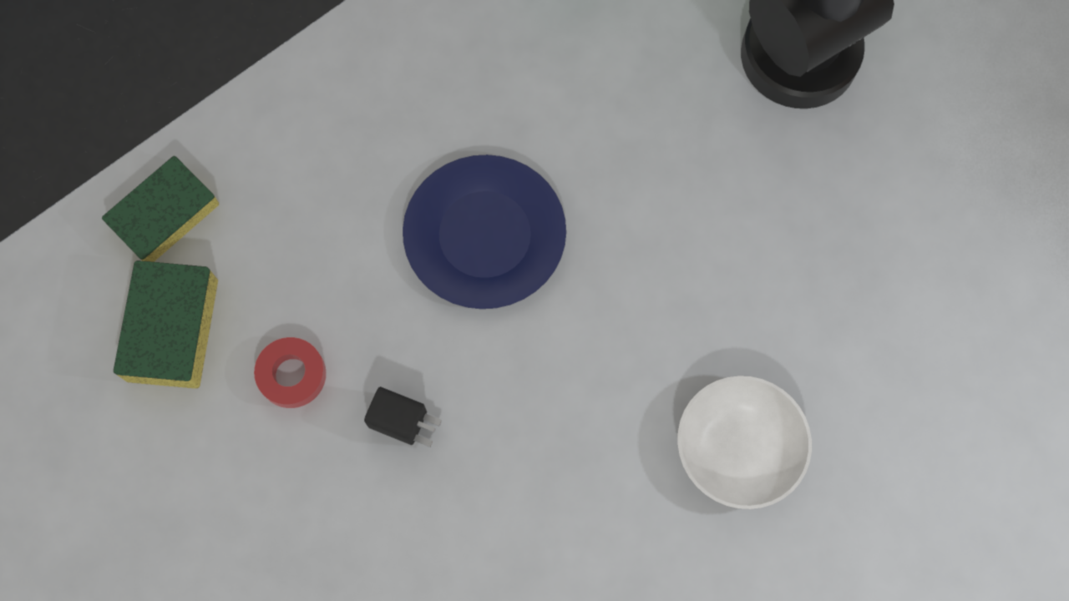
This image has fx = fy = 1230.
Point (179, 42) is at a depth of 2.13 m.
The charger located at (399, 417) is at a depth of 1.15 m.
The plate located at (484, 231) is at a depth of 1.24 m.
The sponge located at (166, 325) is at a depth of 1.18 m.
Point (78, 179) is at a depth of 2.06 m.
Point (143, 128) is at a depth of 2.09 m.
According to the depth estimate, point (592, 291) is 1.23 m from the camera.
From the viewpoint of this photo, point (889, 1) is 1.18 m away.
